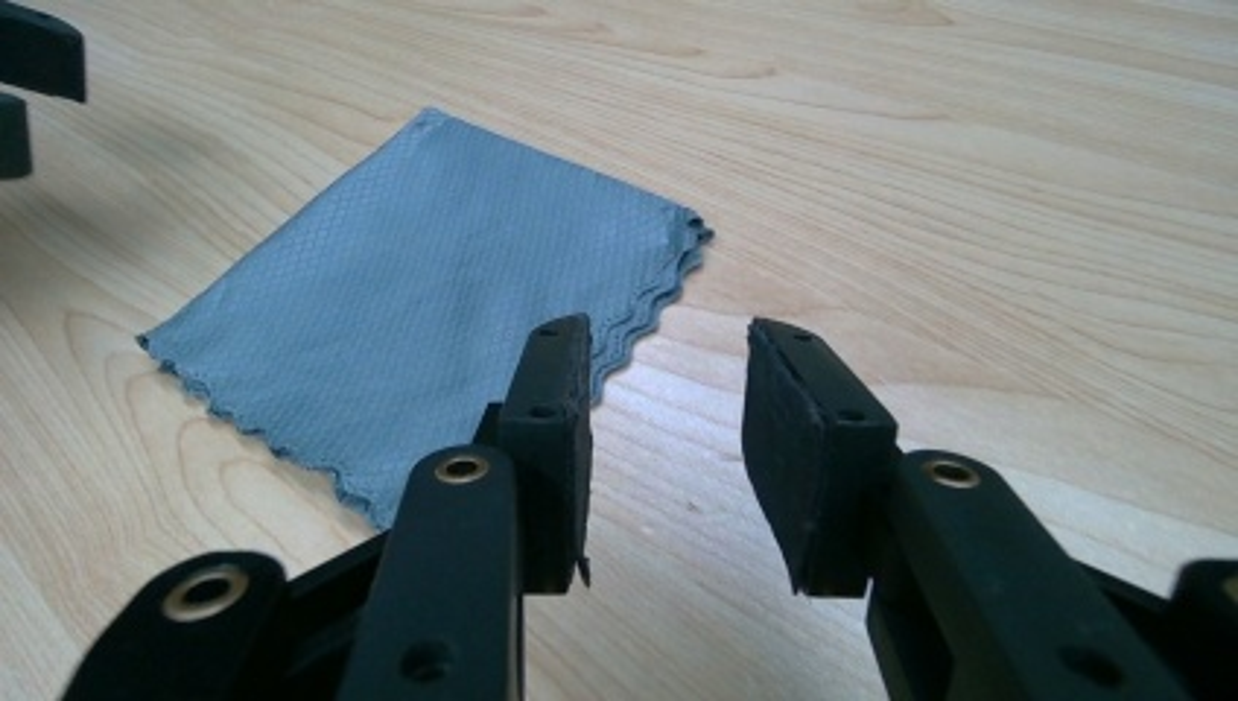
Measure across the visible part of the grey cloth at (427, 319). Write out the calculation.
Actual span ≈ 12.6 cm
Edges: (269, 446), (606, 176)
Span in pixels = √((606 − 269)² + (446 − 176)²) = 432 px
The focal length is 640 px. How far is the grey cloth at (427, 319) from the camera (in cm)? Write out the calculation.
Depth = focal length × actual span / span in pixels = 640 × 12.6 / 432 = 18.7 cm
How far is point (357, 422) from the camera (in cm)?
16.5
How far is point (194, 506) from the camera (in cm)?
16.0
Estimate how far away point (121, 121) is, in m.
0.28
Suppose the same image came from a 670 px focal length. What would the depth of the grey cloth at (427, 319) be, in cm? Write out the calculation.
Depth = focal length × actual span / span in pixels = 670 × 12.6 / 432 = 19.5 cm
